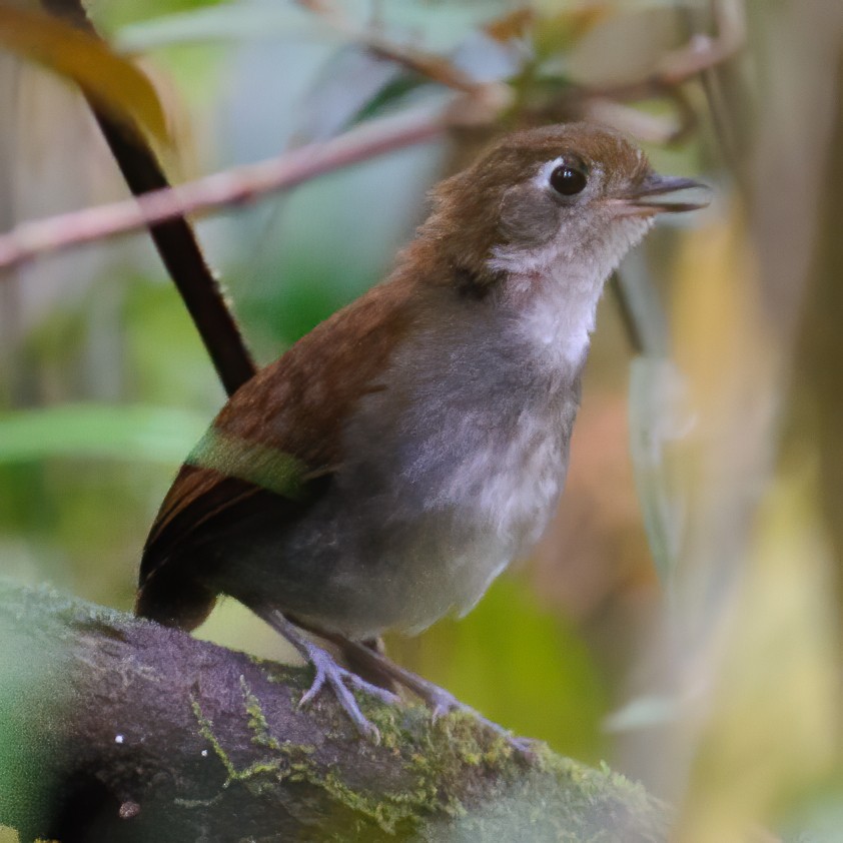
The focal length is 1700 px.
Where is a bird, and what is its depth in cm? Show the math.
Location: (410, 418)
Edge pixels: (190, 629), (631, 143)
Size in pixels = sqrt((631 - 190)^2 + (629 - 143)^2) = 656 px
True size ≈ 13.5 cm
Depth = focal length * true size / size in pixels = 1700 * 13.5 / 656 = 35.0 cm
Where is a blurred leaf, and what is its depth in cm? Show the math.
Location: (652, 456)
Edge pixels: (650, 357), (664, 582)
Size in pixels = sqrt((664 - 650)^2 + (582 - 357)^2) = 225 px
True size ≈ 5.0 cm
Depth = focal length * true size / size in pixels = 1700 * 5.0 / 225 = 37.8 cm
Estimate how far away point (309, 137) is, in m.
0.441
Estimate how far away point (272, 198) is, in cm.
45.1
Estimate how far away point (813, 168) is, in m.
0.298
